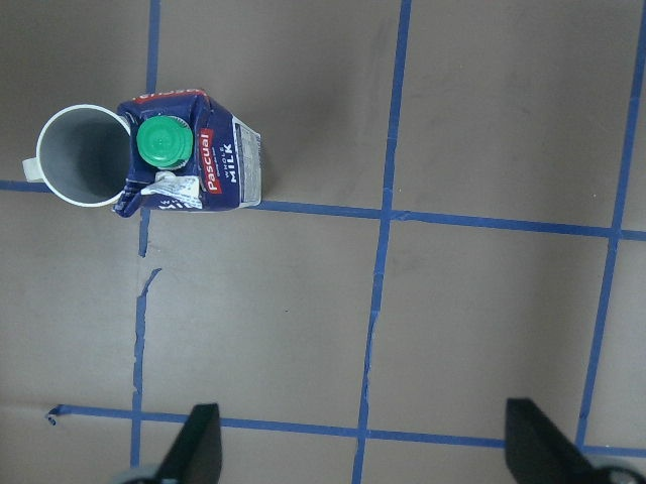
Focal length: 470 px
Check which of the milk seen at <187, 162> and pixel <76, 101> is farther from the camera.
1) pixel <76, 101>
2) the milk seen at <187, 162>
1)
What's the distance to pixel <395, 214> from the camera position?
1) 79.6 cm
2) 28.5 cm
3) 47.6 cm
3)
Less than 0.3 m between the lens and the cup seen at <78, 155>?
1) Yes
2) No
2)
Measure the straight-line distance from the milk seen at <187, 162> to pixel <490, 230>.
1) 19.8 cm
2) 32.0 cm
2)
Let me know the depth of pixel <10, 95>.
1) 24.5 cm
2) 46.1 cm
2)
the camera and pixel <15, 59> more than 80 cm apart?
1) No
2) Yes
1)
